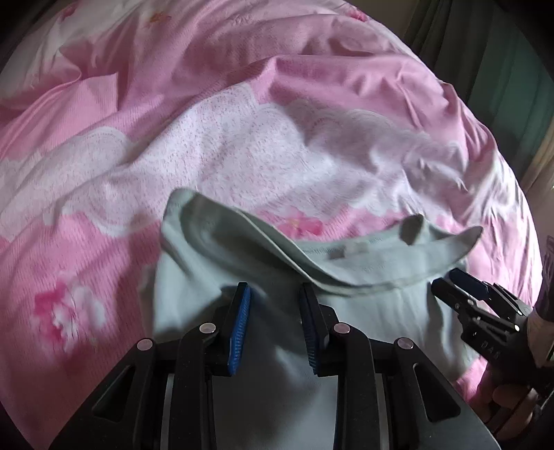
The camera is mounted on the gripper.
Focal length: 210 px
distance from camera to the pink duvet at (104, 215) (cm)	12
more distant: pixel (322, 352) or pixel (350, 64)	pixel (350, 64)
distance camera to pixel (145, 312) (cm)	10
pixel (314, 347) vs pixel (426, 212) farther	pixel (426, 212)
